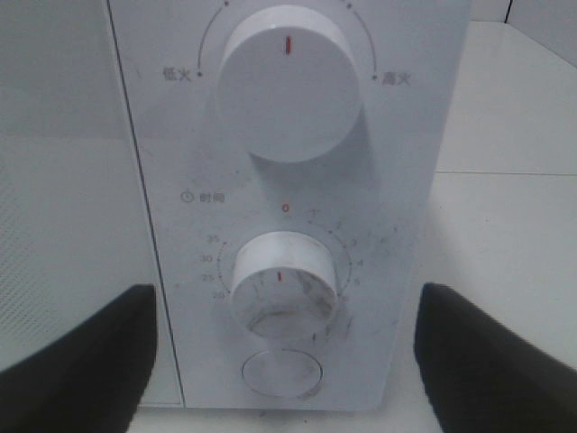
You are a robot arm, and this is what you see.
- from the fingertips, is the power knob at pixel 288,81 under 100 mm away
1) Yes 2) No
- 1
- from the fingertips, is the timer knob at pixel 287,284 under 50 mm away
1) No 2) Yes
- 2
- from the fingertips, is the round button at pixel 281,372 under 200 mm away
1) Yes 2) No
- 1
